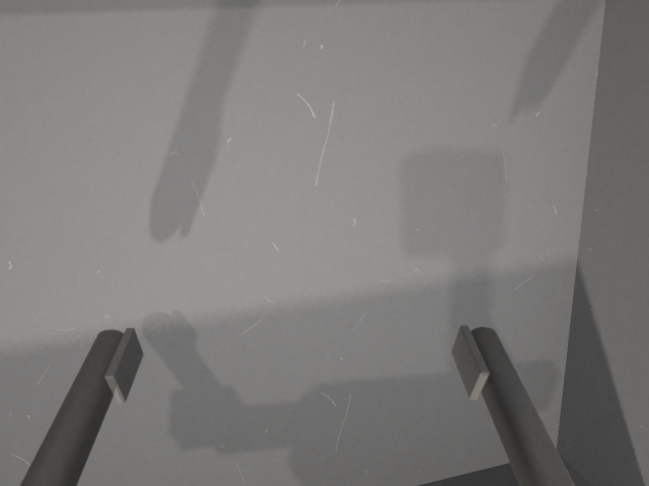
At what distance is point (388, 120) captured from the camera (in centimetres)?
14.0

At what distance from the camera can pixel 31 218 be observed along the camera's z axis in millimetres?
120

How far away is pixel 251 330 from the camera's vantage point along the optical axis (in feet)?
0.482

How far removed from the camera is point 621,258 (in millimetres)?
155

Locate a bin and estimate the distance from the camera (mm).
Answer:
[302,234], 142 mm

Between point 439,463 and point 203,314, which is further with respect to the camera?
point 439,463

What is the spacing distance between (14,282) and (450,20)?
0.166m

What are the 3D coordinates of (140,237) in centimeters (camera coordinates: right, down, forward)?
(-6.1, -0.2, 12.9)

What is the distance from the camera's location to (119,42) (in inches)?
4.48

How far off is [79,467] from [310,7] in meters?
0.140

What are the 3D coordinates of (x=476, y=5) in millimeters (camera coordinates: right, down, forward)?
(51, -80, 137)

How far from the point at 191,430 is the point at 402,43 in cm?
15.9

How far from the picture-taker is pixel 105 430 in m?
0.143

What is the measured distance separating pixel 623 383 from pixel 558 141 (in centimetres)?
9.7

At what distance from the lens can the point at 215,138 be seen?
12.7cm

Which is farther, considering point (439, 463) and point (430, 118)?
point (439, 463)

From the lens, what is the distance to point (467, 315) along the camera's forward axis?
16.8 cm
